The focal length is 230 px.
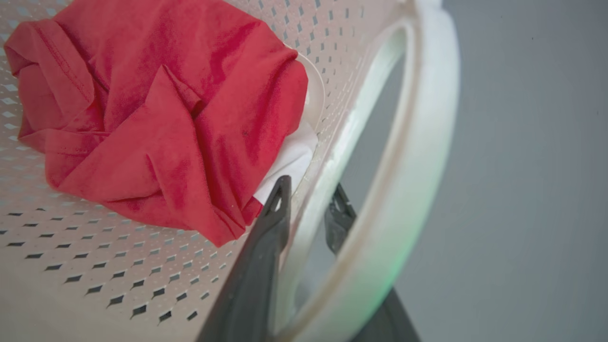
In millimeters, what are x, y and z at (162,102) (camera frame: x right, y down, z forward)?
(-117, -55, 195)

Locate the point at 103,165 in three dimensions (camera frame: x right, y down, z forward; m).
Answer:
(-0.162, -0.003, 0.187)

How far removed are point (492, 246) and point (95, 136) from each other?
1.835ft

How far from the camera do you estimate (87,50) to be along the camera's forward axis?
206 millimetres

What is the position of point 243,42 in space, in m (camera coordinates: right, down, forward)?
(-0.058, -0.124, 0.228)

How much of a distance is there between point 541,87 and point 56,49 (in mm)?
715

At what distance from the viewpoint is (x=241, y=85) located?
0.209 meters

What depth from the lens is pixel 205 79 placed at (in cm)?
21.9

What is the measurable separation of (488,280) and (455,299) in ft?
0.213

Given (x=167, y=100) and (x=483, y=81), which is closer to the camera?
(x=167, y=100)

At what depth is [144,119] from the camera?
0.191 m

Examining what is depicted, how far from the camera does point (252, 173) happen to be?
210mm

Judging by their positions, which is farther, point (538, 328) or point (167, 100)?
point (538, 328)

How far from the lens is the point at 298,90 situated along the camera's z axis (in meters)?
0.223

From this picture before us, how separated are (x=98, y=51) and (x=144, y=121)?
8.4cm

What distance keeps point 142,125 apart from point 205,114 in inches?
1.98

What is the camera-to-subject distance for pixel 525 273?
1.240 feet

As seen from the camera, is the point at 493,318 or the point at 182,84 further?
the point at 493,318

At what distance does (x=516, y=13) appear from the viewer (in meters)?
0.438

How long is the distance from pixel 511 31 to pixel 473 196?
0.336 metres

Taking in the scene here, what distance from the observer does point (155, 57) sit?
0.206m
